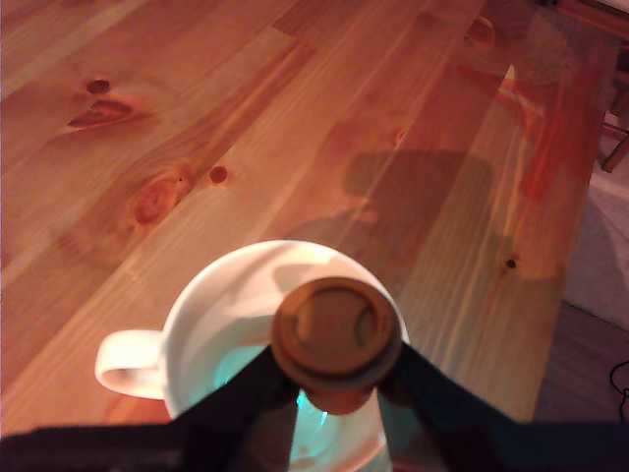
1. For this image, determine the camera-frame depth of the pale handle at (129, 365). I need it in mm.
150mm
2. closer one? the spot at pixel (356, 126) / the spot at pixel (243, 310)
the spot at pixel (243, 310)
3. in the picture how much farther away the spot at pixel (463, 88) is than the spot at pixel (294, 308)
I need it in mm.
254mm
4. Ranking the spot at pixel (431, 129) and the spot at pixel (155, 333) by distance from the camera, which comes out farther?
the spot at pixel (431, 129)
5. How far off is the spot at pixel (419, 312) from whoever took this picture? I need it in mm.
249mm
